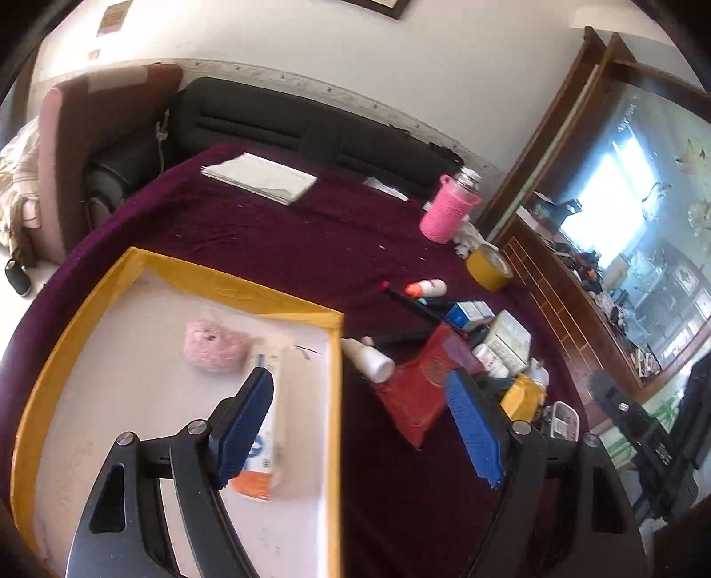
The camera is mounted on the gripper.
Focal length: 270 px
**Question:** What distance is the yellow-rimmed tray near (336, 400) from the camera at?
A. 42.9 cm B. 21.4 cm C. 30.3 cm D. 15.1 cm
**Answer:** B.

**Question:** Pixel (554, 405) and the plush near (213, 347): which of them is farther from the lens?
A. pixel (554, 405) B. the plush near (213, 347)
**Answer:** A.

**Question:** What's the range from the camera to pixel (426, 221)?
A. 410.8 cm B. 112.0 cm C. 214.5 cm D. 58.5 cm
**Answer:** D.

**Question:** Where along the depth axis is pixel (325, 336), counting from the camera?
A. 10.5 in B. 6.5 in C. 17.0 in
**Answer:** A.

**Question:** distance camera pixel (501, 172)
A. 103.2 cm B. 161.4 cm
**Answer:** B.

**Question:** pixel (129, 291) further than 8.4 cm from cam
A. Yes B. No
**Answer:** A.

